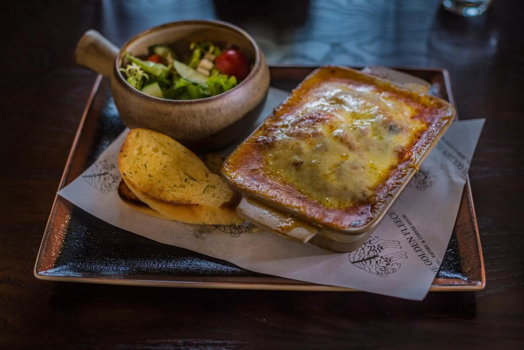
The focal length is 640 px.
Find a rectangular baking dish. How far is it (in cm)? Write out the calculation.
Location: (299, 216)
Endpoints: (242, 216), (437, 98)
Size in pixels = √((437 - 242)² + (216 - 98)²) = 228 px
Physical size ≈ 15.2 cm
Distance from the camera = focal length · physical size / size in pixels = 640 · 15.2 / 228 = 42.7 cm
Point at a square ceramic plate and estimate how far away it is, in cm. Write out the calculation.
Location: (188, 267)
Endpoints: (50, 223), (475, 223)
Size in pixels = 475 - 50 = 425 px
Physical size ≈ 29.2 cm
Distance from the camera = focal length · physical size / size in pixels = 640 · 29.2 / 425 = 44.0 cm
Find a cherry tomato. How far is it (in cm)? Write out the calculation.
Location: (233, 64)
Endpoints: (218, 56), (249, 72)
Size in pixels = √((249 - 218)² + (72 - 56)²) = 35 px
Physical size ≈ 2.8 cm
Distance from the camera = focal length · physical size / size in pixels = 640 · 2.8 / 35 = 51.2 cm
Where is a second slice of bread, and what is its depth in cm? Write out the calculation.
Location: (175, 180)
Endpoints: (122, 144), (239, 223)
Size in pixels = √((239 - 122)² + (223 - 144)²) = 141 px
Physical size ≈ 10.1 cm
Distance from the camera = focal length · physical size / size in pixels = 640 · 10.1 / 141 = 45.8 cm
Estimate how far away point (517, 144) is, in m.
0.528
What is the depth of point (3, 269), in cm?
44.5
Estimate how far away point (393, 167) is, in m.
0.436
